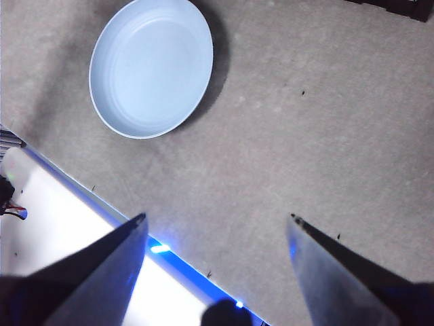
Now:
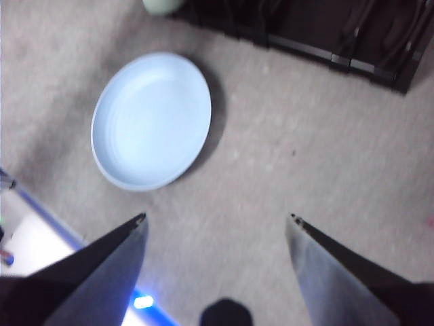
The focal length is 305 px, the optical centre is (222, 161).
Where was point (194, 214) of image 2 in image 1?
[201, 162]
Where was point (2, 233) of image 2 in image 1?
[12, 190]
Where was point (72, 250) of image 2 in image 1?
[82, 202]
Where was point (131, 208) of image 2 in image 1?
[137, 158]
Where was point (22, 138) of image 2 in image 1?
[21, 94]
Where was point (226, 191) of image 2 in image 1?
[233, 136]
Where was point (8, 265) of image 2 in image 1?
[22, 219]
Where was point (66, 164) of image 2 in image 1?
[67, 118]
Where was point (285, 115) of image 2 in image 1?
[293, 51]
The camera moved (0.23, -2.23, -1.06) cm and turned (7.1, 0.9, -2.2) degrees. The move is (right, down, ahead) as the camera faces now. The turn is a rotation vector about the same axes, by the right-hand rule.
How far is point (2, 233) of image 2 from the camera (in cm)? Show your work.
Match in image 1: (12, 190)
Lens distortion: small
With the camera's turn undone = (12, 190) rotated by (-7.1, -0.9, 2.2) degrees = (-1, 221)
Shift in y = 221 - 233 = -12 px
Pixels from centre = 221 - 161 = 60 px
Depth = (focal length * move down - pixels from centre * move ahead) / shift = (305 * (-2.23) - 60 * (-1.06)) / (-12) = (-680.15 - (-63.6)) / (-12) = -616.55 / (-12) = 51.4 cm
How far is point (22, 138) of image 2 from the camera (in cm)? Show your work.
Match in image 1: (21, 94)
Lens distortion: small
With the camera's turn undone = (21, 94) rotated by (-7.1, -0.9, 2.2) degrees = (20, 125)
Shift in y = 125 - 138 = -13 px
Pixels from centre = 125 - 161 = -36 px
Depth = (focal length * move down - pixels from centre * move ahead) / shift = (305 * (-2.23) - (-36) * (-1.06)) / (-13) = (-680.15 - 38.16) / (-13) = -718.31 / (-13) = 55.3 cm
